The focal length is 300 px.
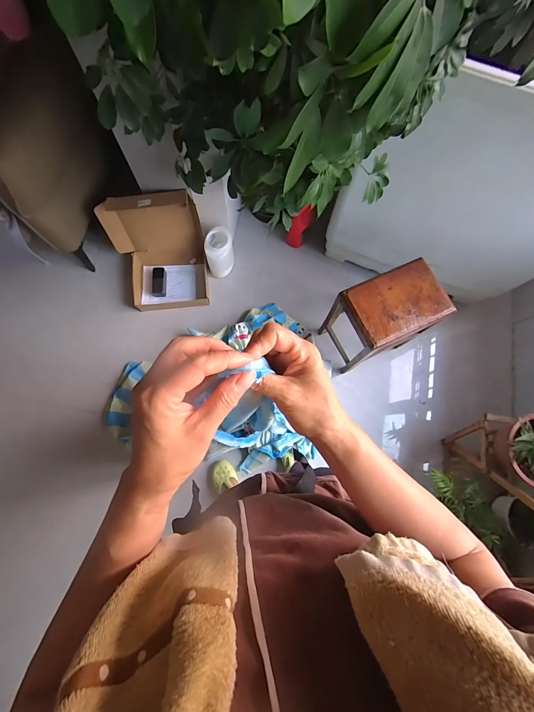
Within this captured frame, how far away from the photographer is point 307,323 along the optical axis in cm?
136.7

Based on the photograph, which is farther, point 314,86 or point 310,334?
point 310,334

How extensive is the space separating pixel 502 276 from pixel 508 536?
1.00 meters

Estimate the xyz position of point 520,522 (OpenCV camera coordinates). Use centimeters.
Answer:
(95.3, 62.6, 112.8)

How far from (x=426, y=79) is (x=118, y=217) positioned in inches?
43.09

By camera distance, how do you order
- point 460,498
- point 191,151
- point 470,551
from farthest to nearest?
point 460,498 > point 191,151 > point 470,551

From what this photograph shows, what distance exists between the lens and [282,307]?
4.657ft

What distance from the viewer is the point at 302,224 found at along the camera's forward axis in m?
1.31

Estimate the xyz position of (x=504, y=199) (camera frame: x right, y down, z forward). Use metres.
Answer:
(0.803, -0.527, 1.015)

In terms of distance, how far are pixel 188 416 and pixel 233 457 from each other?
1.09 m

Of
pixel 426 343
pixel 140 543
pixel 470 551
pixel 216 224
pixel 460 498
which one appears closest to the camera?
pixel 140 543

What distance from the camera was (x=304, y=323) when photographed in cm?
136.8

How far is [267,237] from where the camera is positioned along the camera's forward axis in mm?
1437

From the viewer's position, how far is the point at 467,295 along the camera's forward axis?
140.2 cm

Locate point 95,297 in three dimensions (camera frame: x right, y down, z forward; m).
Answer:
(-0.814, -0.279, 1.425)

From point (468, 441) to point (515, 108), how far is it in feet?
3.59

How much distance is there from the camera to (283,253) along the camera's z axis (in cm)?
143.7

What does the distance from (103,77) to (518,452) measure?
4.714 ft

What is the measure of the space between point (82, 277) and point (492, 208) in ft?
5.46

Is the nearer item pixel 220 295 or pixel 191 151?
pixel 191 151

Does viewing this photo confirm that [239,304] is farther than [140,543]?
Yes

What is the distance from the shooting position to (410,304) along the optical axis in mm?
968

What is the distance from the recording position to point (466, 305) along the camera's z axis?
4.750 ft
